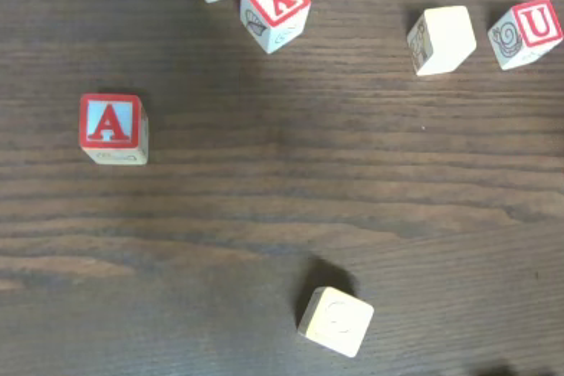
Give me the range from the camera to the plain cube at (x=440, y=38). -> 28.8 centimeters
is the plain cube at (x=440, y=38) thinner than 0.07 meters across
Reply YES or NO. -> YES
